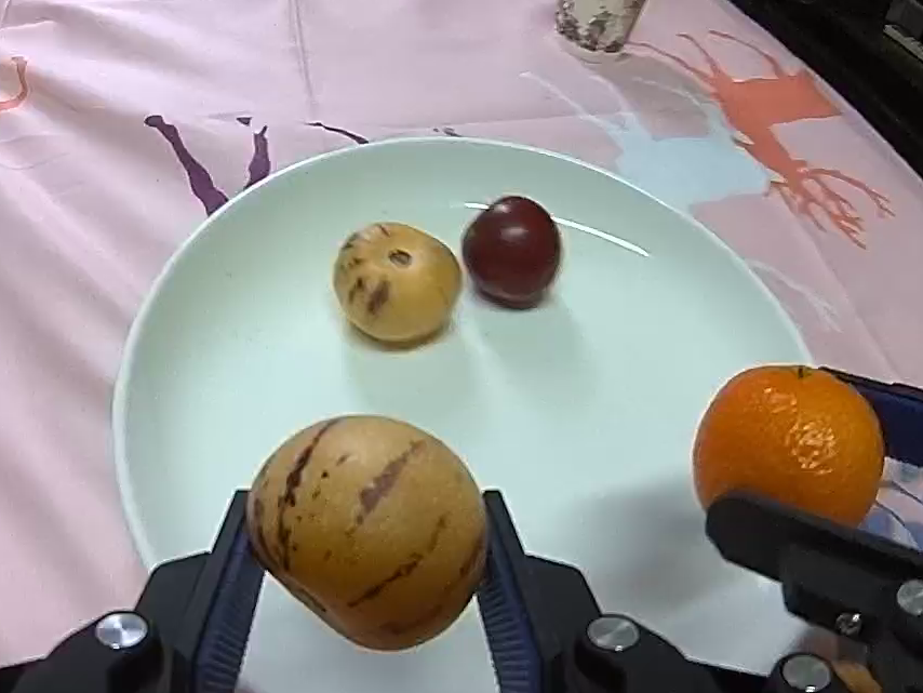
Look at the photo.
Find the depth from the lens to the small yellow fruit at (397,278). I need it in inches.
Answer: 9.1
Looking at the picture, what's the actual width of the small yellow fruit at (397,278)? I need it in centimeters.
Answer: 4.5
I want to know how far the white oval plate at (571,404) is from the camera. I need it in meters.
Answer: 0.240
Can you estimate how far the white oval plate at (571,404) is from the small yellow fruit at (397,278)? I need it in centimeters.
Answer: 8.1
